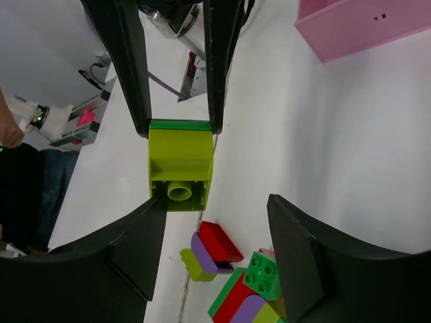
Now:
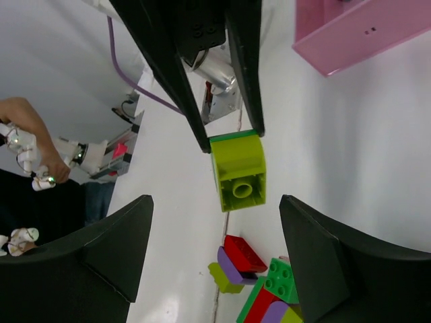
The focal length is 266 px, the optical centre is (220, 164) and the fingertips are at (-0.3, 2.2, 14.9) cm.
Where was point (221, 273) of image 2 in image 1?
[195, 261]
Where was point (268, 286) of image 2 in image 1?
[248, 282]
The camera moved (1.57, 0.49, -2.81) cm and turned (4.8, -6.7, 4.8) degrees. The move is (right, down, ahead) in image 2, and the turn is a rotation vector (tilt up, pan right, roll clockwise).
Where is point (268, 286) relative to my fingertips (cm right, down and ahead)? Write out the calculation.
In image 1: (248, 282)
Lens distortion: small
Corrected for the turn = (248, 282) rotated by (-4.8, 6.7, -4.8) degrees = (293, 308)
Disparity in x = 293 − 268 = 25 px
Pixels from centre = 293 − 220 = 73 px
Depth = (focal length × move right − pixels from centre × move ahead) ÷ disparity = (266 × 1.57 − 73 × (-2.81)) ÷ 25 = (417.62 − (-205.13)) ÷ 25 = 622.75 ÷ 25 = 24.9 cm
Right of the camera ≈ 4.5 cm
Down from the camera ≈ 11.6 cm
Offset = (right, down, depth) − fingertips = (4.5, 11.6, 24.9) − (-0.3, 2.2, 14.9) = (4.8, 9.4, 10.0) cm
If I closed now, would that point be between the fingertips? no
